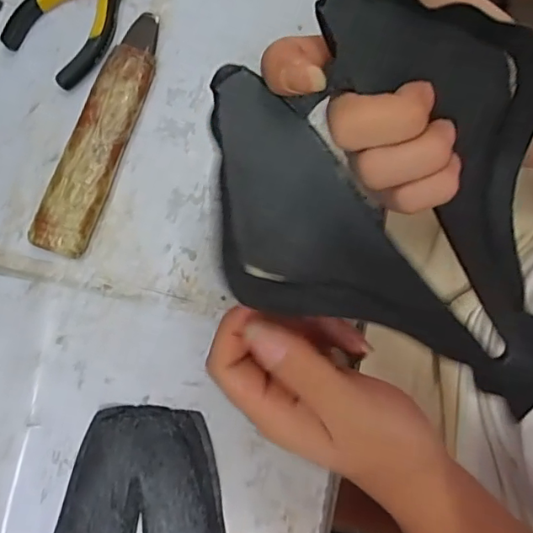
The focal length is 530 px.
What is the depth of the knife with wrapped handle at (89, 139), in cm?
38.8
